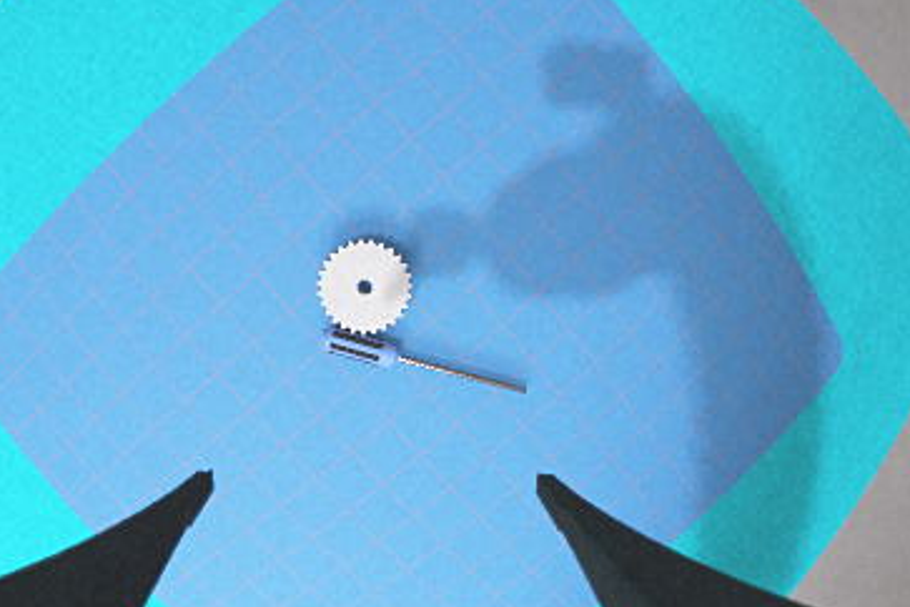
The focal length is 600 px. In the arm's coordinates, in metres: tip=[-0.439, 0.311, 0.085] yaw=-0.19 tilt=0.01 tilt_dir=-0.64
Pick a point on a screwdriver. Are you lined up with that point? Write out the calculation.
Screwdriver: pixel (392, 354)
Going straight down, the gripper lands at: (372, 359)
Gap right in the image ≈ 0.010 m
Gap up in the image ≈ 0.002 m
Image right, in the arm's axes = (cos(yaw), sin(yaw)) = (cos(-0.19), sin(-0.19)) = (0.982, -0.189)
Image up, in the arm's axes = (-sin(yaw), cos(yaw)) = (0.189, 0.982)
Move = gap right × image right + gap up × image up = 0.010 × (0.982, -0.189) + 0.002 × (0.189, 0.982) = (0.010, 0.000) m
Goal = tip + move = (-0.439, 0.311) + (0.010, 0.000) = (-0.429, 0.311) m
Length of the move = √(0.010² + 0.000²) = 0.010 m
Lined up (within 0.02 m)? 0.010 < 0.02, so yes
